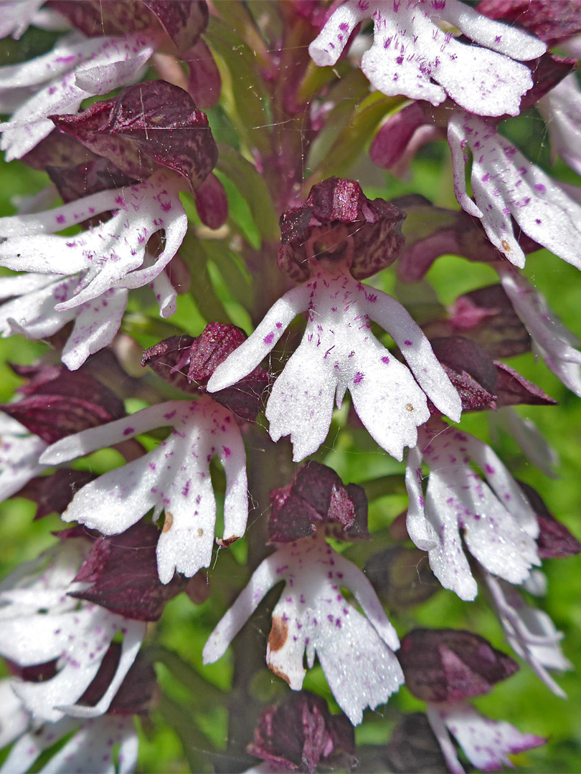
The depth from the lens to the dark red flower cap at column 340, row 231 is 7cm.
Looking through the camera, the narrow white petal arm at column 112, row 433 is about 8cm away.
